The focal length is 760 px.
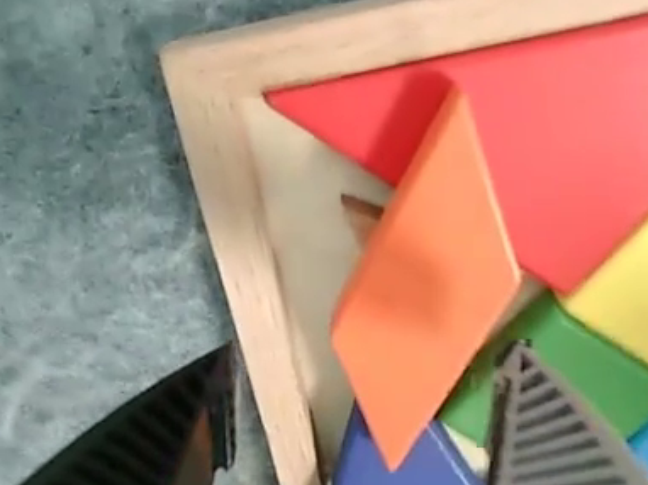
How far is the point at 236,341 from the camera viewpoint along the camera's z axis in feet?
0.543

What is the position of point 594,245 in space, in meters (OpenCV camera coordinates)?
(0.049, 0.001, 0.146)

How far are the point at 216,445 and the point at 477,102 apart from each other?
7.1 centimetres

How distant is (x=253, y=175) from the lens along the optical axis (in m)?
0.142

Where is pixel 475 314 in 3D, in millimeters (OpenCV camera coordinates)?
(26, 13, 137)

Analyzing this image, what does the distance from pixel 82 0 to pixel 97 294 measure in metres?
0.060

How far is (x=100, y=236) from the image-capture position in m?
0.153

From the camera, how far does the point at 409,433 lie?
0.148m

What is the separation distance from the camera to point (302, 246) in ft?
0.501

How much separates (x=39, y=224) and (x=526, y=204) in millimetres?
94

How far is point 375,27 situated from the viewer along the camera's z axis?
127mm

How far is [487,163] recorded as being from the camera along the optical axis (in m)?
0.137

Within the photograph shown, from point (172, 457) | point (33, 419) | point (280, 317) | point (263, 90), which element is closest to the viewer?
point (172, 457)

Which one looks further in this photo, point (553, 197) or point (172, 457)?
point (553, 197)

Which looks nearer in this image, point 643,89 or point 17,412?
point 643,89

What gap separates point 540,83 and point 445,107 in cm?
1.6

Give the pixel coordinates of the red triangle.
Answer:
[633,139]

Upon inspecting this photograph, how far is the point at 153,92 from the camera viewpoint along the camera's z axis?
139mm
